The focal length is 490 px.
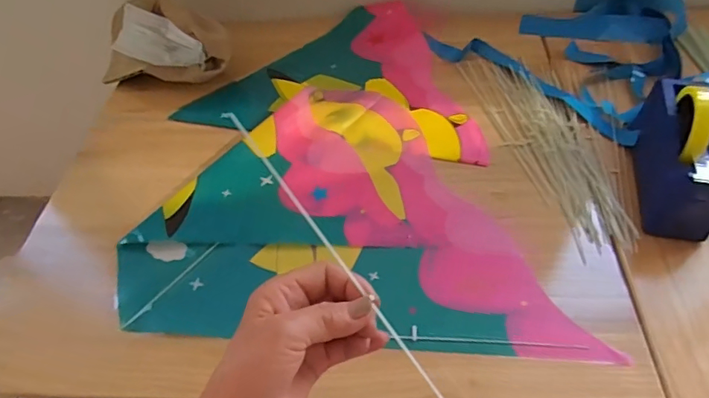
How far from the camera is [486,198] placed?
2.205ft

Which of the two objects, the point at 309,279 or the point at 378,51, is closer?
the point at 309,279

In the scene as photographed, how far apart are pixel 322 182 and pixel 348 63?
0.303m

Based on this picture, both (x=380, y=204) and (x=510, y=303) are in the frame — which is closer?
(x=510, y=303)

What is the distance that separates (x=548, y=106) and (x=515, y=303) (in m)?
0.354

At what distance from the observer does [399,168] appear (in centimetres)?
72.1

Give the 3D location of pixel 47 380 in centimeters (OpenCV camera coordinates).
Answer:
(-42.9, 25.4, 68.0)

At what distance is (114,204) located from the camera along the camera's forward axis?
78.3cm

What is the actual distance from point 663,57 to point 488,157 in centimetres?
36.5

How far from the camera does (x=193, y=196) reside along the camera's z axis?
690 mm

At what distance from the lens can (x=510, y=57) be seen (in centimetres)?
86.0

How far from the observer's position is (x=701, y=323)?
0.539 meters

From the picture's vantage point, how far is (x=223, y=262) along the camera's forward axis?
62.6 cm

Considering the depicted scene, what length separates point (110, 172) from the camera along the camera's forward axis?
0.780 m

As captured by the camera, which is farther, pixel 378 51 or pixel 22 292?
pixel 378 51

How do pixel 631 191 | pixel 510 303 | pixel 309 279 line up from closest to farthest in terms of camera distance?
pixel 309 279 → pixel 510 303 → pixel 631 191

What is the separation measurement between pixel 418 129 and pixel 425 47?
0.739ft

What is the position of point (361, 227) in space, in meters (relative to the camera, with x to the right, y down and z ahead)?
(0.009, 0.038, 0.652)

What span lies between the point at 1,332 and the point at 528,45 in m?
0.939

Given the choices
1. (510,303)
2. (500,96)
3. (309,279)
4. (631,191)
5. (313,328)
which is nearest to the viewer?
(313,328)

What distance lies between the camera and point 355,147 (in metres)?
0.751

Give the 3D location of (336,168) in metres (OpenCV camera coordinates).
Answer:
(-0.027, -0.044, 0.723)

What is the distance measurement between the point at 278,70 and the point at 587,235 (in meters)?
0.577
